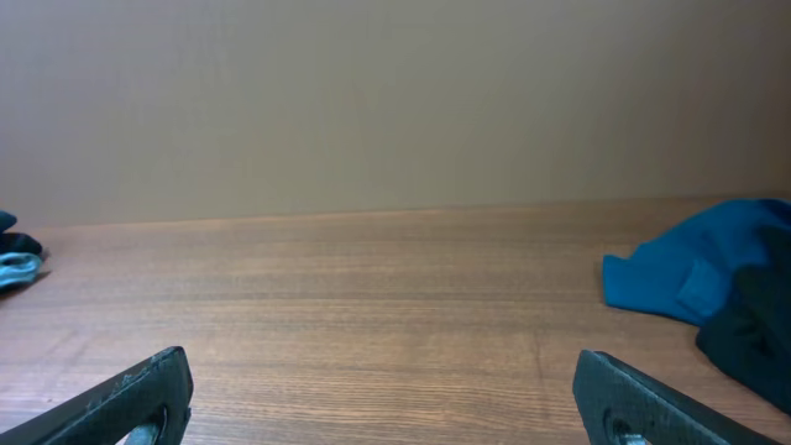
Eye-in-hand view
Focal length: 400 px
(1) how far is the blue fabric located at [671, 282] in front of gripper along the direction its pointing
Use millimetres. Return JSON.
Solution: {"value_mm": 260}
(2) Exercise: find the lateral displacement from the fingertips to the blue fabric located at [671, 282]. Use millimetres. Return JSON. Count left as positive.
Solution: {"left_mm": -273}
